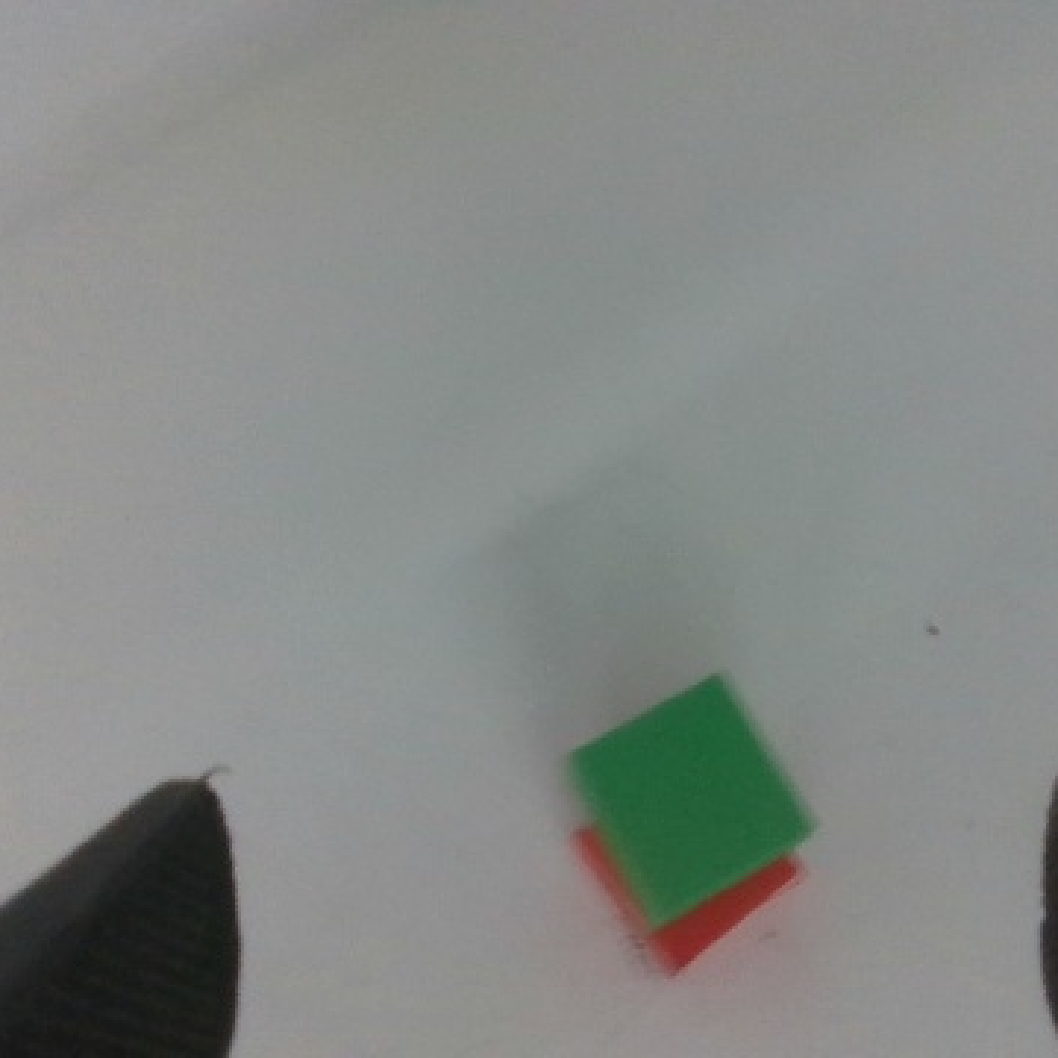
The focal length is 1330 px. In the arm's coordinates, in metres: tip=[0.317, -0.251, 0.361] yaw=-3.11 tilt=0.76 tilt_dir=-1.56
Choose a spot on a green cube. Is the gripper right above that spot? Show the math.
Green cube: pixel (689, 794)
Where the gripper would land: (617, 1005)
Gap right in the picture ≈ 0.021 m
Gap up in the picture ≈ 0.048 m
Picture right, in the arm's axes = (cos(yaw), sin(yaw)) = (cos(-3.11), sin(-3.11)) = (-1.000, -0.032)
Picture up, in the arm's axes = (-sin(yaw), cos(yaw)) = (0.032, -1.000)
Move = gap right × picture right + gap up × picture up = 0.021 × (-1.000, -0.032) + 0.048 × (0.032, -1.000) = (-0.019, -0.049) m
Target = tip + move = (0.317, -0.251) + (-0.019, -0.049) = (0.298, -0.300) m
Distance to move = √((-0.019)² + (-0.049)²) = 0.053 m
Lined up (within 0.02 m)? 0.053 ≥ 0.02, so no
